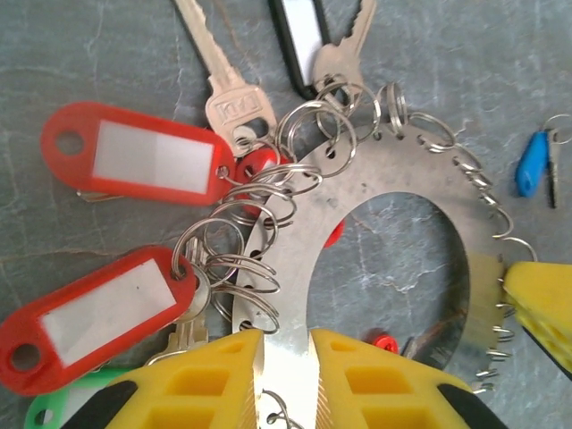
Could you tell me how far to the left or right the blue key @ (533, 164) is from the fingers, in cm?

The off-center distance of the blue key @ (533, 164) from the gripper centerline is 14.6 cm to the right.

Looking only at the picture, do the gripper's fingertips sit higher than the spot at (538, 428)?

Yes.

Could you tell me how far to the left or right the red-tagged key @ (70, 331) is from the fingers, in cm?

The off-center distance of the red-tagged key @ (70, 331) from the gripper centerline is 4.9 cm to the left.

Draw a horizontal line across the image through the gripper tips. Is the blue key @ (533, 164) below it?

No.

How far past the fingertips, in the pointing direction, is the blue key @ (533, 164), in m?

The fingertips would come level with the blue key @ (533, 164) after a forward move of 0.133 m.

